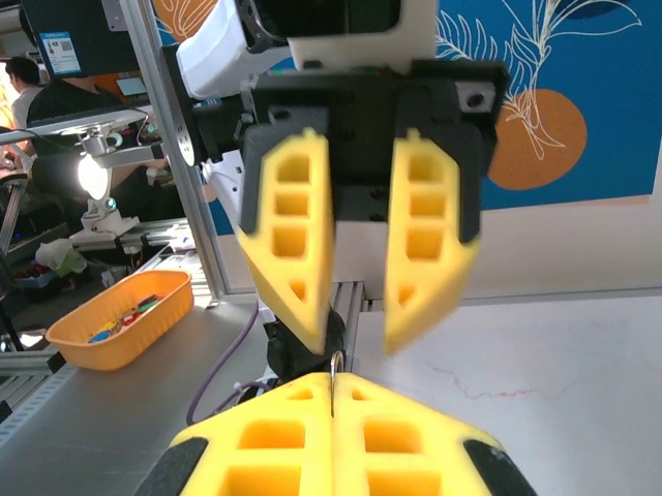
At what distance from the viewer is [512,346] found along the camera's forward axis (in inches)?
22.46

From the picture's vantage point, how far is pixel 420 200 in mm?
120

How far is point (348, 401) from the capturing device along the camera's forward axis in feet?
0.25

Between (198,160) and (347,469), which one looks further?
(198,160)

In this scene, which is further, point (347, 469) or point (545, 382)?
point (545, 382)

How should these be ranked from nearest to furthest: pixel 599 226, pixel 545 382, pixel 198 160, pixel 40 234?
pixel 198 160 < pixel 545 382 < pixel 599 226 < pixel 40 234

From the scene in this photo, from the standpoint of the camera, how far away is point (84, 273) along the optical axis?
10.339 feet

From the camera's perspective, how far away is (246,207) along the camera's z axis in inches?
4.86

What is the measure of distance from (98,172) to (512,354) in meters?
1.01

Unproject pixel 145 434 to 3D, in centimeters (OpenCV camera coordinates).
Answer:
(-23.9, 24.3, 52.5)

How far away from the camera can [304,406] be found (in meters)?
0.07

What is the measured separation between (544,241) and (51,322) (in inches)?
117.15

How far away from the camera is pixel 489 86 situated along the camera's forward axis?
0.469ft

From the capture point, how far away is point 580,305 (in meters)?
0.63

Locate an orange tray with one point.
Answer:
(124, 315)

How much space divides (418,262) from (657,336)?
0.61 meters

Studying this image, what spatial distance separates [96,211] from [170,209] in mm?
220

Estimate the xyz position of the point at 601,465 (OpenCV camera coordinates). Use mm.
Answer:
(268, 214, 395)
